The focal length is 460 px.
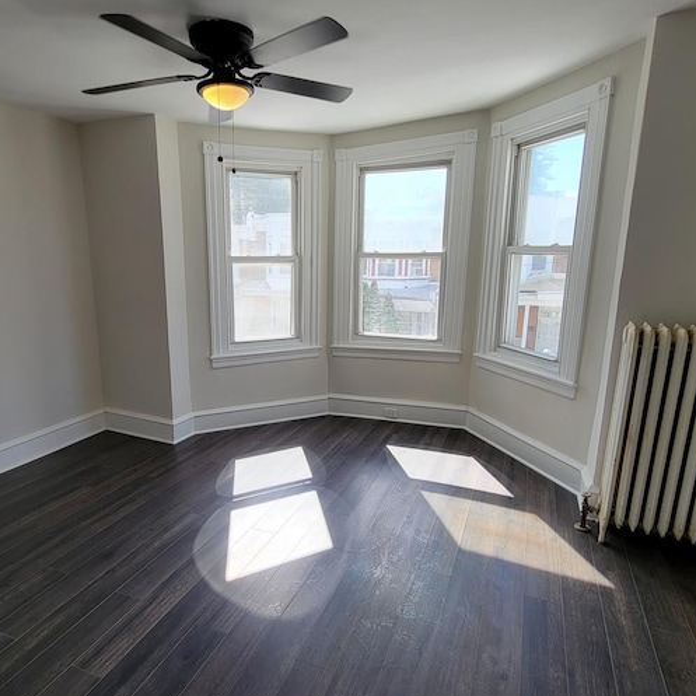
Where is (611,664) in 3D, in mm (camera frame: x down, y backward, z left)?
(1181, -1761, -972)

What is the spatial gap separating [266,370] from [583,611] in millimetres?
2887

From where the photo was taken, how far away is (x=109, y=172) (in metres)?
3.47

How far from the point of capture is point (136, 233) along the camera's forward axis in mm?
3476

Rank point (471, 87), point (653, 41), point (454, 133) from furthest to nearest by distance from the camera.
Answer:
1. point (454, 133)
2. point (471, 87)
3. point (653, 41)

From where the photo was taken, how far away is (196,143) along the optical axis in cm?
358

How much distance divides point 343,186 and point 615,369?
255cm

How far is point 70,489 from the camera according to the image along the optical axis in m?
2.88

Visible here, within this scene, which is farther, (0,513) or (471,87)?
(471,87)

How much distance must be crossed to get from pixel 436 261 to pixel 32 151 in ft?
10.5

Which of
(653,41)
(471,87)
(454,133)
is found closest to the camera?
(653,41)

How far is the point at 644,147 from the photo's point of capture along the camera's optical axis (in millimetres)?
2379

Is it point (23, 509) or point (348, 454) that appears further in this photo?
point (348, 454)

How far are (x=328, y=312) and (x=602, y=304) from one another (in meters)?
2.22

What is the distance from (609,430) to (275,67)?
2700mm

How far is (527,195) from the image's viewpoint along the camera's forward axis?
3.48m

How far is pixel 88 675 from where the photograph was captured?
61.7 inches

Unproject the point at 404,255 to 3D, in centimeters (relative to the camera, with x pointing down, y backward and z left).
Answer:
(-79, -401, -47)

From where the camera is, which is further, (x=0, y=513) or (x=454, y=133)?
(x=454, y=133)

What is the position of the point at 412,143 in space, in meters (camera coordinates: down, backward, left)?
(-1.65, -3.79, -0.50)

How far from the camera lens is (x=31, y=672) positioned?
1.56 metres

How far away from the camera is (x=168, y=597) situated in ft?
6.45

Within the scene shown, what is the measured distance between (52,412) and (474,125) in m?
3.99
